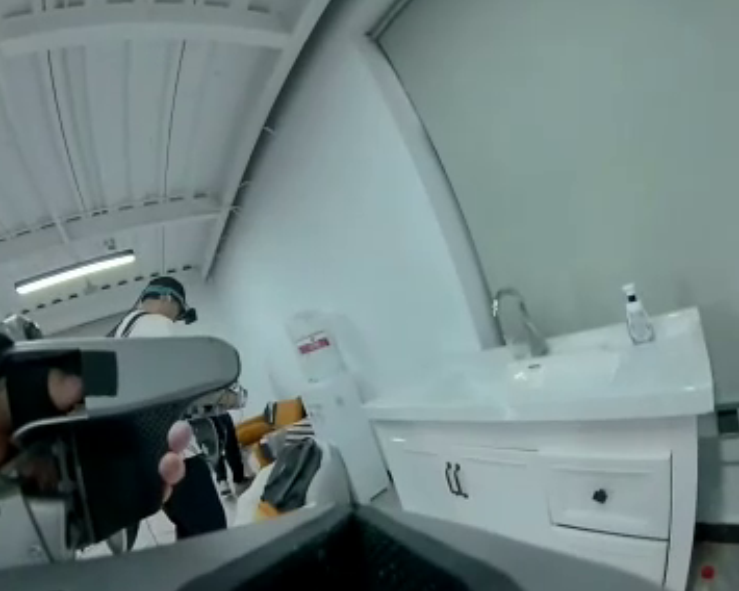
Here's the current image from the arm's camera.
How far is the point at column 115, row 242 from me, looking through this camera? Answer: 9.3 ft
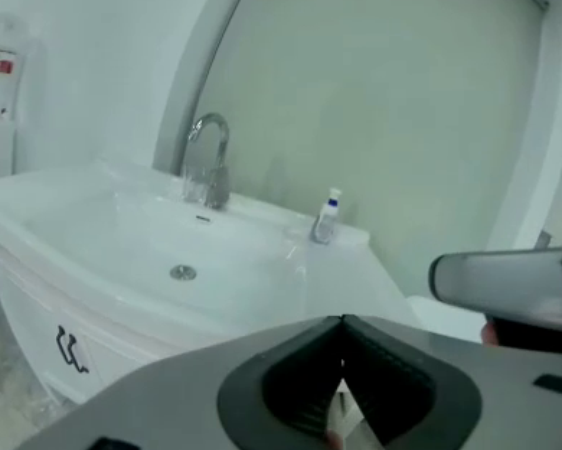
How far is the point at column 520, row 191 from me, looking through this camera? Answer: 2.1 ft
